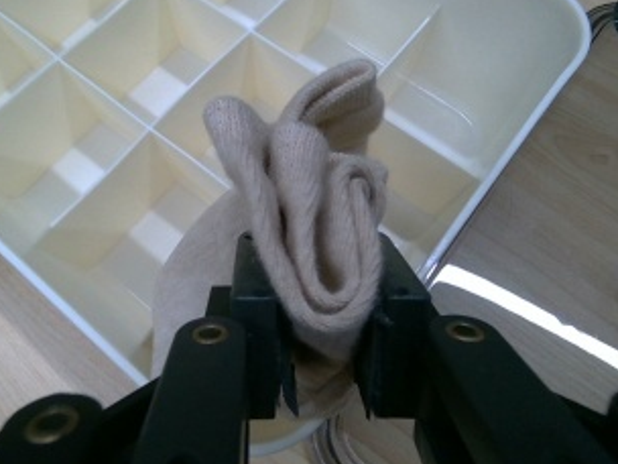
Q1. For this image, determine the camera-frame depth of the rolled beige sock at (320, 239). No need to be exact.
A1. 3 inches

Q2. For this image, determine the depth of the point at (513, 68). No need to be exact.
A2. 8 inches

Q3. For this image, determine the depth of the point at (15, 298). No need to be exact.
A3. 8 inches

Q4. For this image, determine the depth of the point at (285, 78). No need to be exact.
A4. 8 inches

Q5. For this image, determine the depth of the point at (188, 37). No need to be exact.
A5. 9 inches

